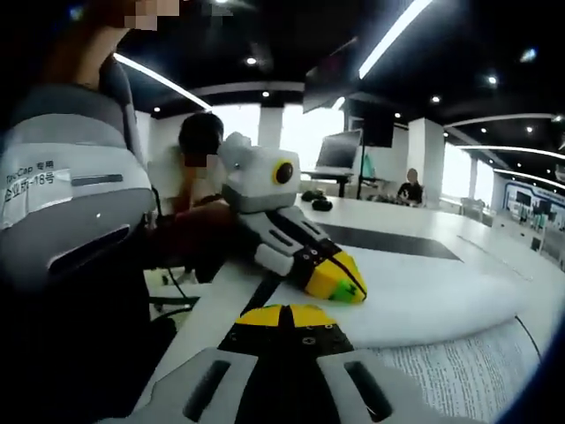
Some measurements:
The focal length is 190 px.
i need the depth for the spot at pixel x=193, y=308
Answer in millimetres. It's roughly 133 millimetres from the lens.
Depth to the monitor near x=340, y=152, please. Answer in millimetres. Close to 965 millimetres.
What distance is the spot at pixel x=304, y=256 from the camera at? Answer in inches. Estimated at 6.3 inches.
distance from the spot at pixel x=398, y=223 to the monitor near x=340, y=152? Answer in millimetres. Approximately 621 millimetres.
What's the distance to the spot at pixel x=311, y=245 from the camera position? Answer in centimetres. It's 18.6 centimetres away.
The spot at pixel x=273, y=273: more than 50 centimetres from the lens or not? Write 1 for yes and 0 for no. 0
